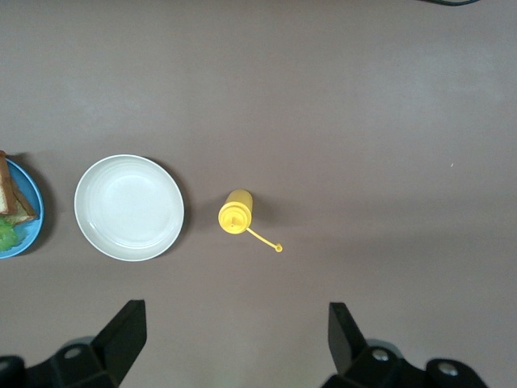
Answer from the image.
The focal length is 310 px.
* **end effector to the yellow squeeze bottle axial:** 28.0 cm.
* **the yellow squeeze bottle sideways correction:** Left by 2.1 cm.
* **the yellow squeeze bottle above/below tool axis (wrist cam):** Up by 0.6 cm.
